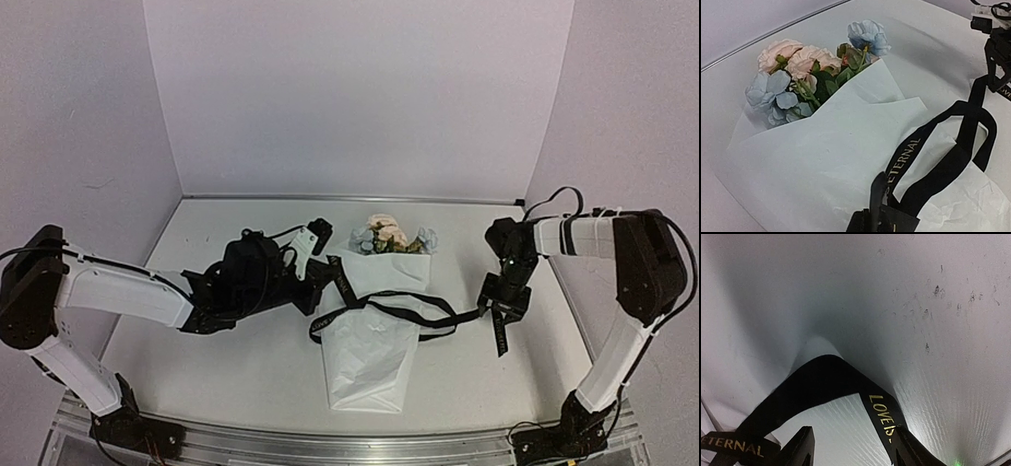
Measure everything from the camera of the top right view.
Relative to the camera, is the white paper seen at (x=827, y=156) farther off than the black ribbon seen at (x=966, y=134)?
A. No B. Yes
A

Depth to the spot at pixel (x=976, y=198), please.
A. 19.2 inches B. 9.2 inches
B

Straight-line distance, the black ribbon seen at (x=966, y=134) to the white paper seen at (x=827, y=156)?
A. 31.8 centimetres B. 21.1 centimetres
B

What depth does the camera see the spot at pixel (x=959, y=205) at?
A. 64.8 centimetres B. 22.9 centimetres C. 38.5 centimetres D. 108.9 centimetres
B

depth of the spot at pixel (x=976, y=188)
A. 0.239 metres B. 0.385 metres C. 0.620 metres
A

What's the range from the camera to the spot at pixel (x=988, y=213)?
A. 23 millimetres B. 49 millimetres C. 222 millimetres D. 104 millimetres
C

